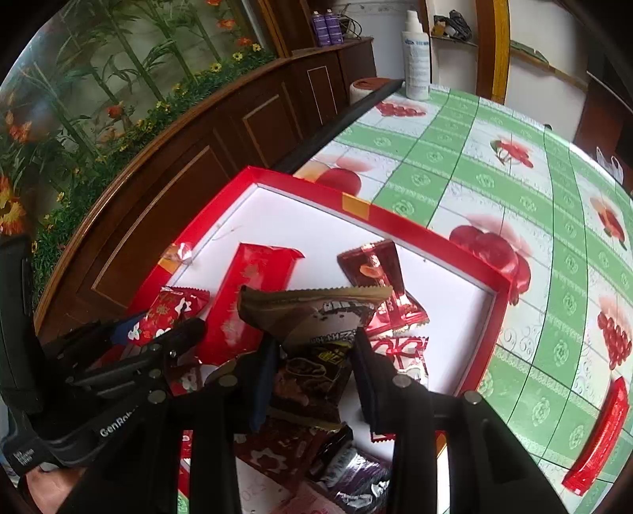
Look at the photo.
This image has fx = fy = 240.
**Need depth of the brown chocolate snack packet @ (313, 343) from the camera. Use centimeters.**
11.3 centimeters

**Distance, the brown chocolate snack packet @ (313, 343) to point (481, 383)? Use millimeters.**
128 millimeters

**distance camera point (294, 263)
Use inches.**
7.6 inches

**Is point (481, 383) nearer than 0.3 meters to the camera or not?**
yes

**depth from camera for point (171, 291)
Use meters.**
0.169 meters

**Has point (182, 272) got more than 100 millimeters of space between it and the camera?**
yes

